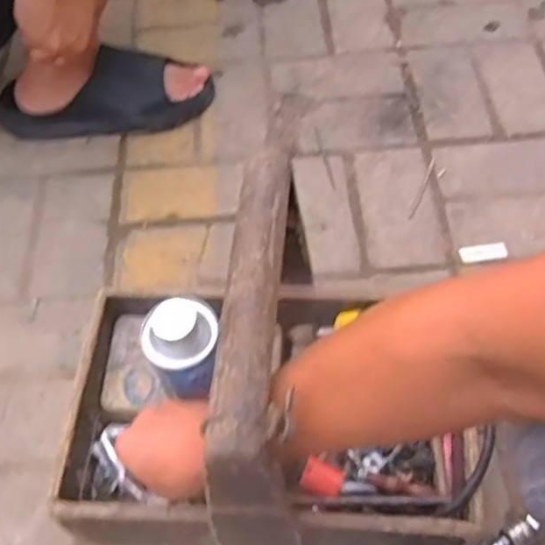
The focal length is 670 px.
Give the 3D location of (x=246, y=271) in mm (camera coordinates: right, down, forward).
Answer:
(-17, -1, 444)

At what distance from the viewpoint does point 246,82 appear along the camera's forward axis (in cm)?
96.8

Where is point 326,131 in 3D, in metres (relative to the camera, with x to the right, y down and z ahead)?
(0.072, -0.187, 0.900)

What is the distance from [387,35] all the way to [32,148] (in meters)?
0.54

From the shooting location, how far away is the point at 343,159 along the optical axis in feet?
2.88

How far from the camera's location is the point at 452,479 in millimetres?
576

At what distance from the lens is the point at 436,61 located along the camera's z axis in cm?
97.5

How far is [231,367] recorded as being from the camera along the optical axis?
403 millimetres

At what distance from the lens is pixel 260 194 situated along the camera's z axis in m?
0.47

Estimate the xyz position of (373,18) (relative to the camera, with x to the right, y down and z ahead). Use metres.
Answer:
(0.156, -0.391, 1.044)

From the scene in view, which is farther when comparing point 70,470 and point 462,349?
point 70,470

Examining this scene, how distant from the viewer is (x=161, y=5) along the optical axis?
1088mm

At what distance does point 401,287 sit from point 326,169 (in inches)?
8.20

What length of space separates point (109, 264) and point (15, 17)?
0.945 feet

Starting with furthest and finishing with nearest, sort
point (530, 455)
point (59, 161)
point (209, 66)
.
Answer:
point (209, 66) → point (59, 161) → point (530, 455)

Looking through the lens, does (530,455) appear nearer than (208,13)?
Yes

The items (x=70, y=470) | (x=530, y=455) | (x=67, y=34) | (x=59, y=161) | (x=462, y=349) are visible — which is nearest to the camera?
(x=462, y=349)

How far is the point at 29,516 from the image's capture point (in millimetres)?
641

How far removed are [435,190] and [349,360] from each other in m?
0.52

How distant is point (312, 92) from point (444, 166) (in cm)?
23.2

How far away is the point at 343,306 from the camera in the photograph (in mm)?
639

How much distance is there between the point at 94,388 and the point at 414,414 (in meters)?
0.36

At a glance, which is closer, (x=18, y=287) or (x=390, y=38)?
(x=18, y=287)
